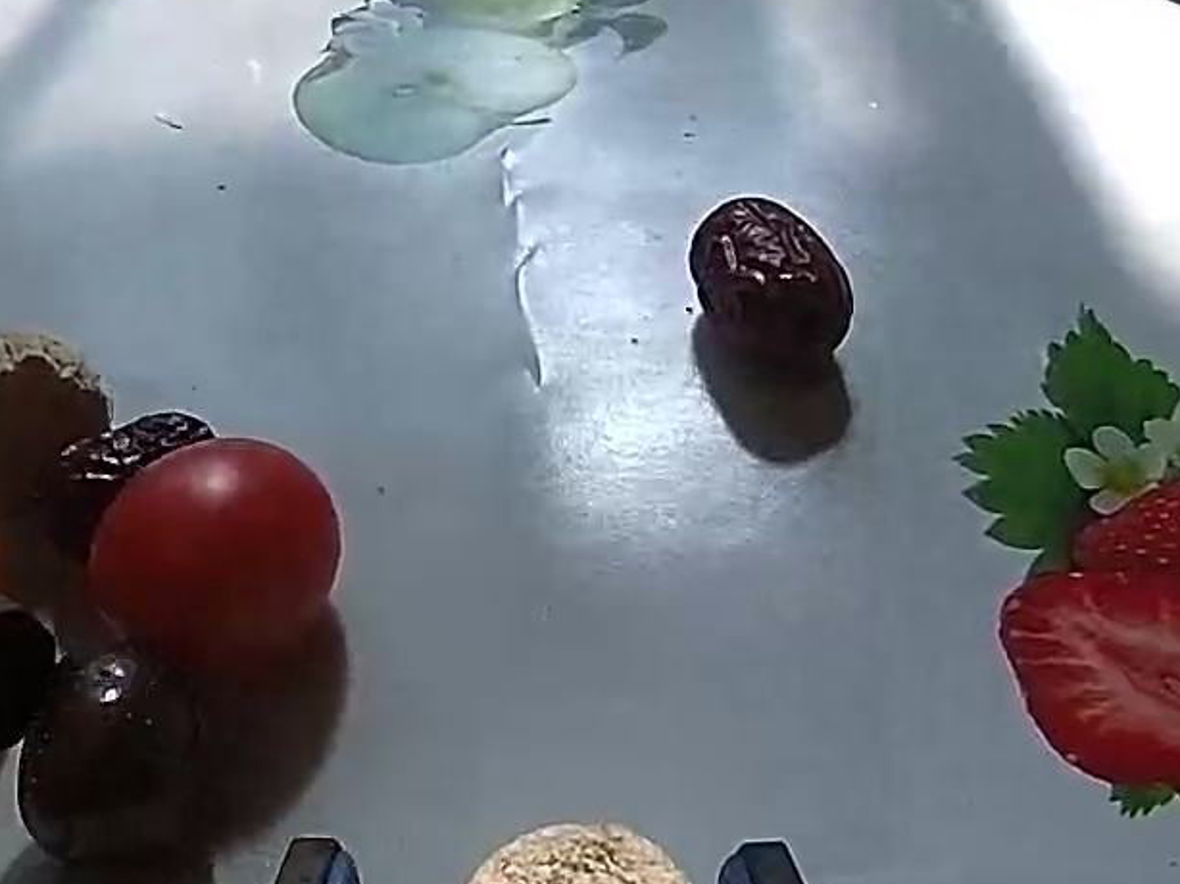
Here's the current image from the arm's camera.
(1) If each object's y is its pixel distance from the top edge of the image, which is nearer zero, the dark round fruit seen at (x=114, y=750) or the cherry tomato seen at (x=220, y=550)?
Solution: the cherry tomato
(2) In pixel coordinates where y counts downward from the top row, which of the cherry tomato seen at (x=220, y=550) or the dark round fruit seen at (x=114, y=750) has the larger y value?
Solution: the dark round fruit
